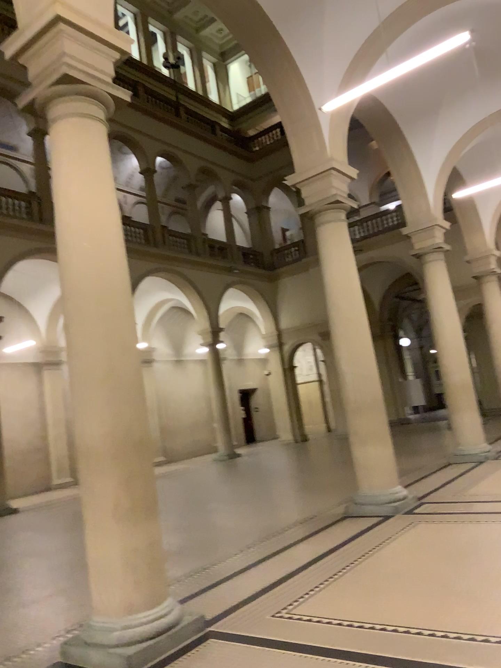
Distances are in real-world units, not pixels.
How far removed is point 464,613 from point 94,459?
2653mm

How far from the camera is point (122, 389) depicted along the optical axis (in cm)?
401

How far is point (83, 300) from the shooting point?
403 centimetres

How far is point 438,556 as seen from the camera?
475 cm

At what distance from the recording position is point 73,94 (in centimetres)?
436

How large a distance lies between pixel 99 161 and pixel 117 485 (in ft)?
7.93

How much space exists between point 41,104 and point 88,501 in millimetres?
3066

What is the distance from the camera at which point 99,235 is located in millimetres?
4160

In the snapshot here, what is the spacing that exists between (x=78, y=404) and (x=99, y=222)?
4.47 ft

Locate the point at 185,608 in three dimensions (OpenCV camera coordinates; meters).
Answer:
(-0.49, 2.16, 4.27)

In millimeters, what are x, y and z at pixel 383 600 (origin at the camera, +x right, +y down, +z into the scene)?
(957, 1948, 3963)

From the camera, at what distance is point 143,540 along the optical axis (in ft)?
12.6

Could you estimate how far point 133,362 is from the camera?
13.5ft

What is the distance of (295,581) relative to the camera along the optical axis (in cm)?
459

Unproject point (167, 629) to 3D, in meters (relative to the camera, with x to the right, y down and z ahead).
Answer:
(-0.56, 2.06, 3.80)

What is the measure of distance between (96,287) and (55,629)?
2650 millimetres

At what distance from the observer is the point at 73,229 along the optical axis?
4.16m
